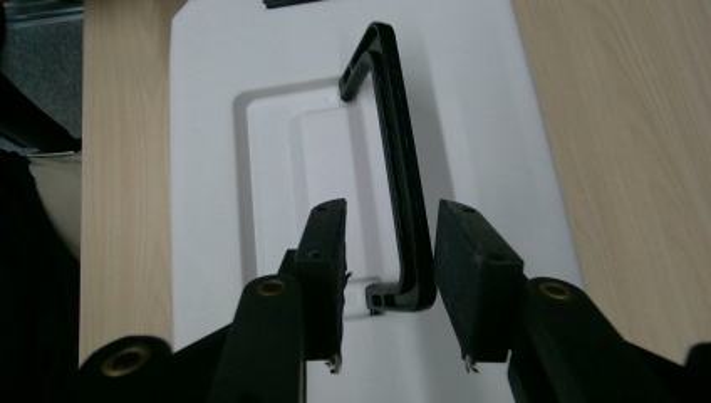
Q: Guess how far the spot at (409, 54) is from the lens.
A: 17 cm, roughly.
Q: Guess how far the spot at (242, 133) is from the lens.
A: 17 cm, roughly.
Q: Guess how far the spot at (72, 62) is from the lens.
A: 112 cm, roughly.
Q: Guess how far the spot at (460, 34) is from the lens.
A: 17 cm, roughly.
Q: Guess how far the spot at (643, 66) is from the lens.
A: 32 cm, roughly.
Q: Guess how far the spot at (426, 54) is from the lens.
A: 17 cm, roughly.
